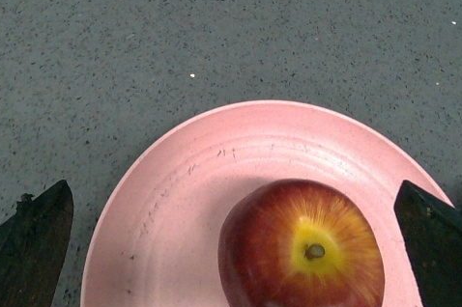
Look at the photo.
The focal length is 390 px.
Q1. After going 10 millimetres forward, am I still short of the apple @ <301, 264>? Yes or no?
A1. Yes

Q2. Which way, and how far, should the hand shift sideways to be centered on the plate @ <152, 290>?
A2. Left 3.3 centimetres

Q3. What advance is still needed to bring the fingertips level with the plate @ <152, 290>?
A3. 6.0 centimetres

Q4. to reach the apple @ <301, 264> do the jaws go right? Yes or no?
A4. Yes

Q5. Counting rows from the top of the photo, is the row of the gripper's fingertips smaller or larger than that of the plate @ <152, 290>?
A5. Smaller

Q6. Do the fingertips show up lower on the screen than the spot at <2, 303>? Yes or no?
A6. No

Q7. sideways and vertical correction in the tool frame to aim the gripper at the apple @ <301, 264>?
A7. Right 3.5 centimetres, down 6.6 centimetres

